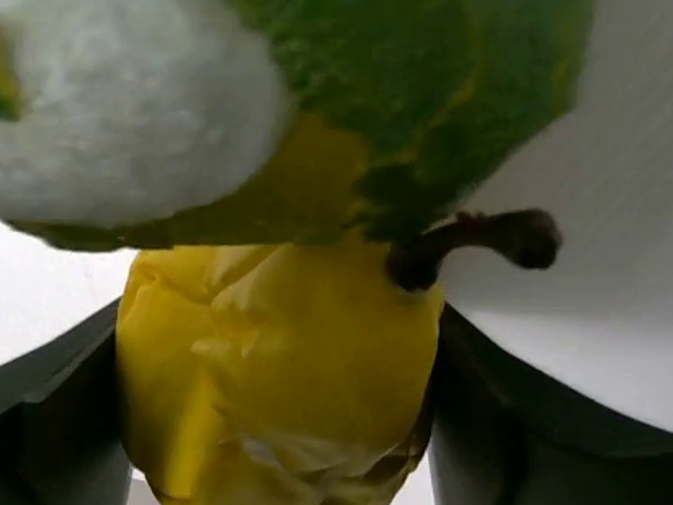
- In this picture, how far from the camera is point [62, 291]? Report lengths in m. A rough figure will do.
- 0.18 m.
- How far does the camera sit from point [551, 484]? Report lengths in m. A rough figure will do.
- 0.07 m.
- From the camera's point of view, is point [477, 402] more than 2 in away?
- Yes.
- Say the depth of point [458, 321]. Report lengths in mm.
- 125 mm.
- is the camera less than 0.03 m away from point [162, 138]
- No.
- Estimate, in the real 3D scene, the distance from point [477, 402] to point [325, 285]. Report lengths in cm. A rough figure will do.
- 3 cm.
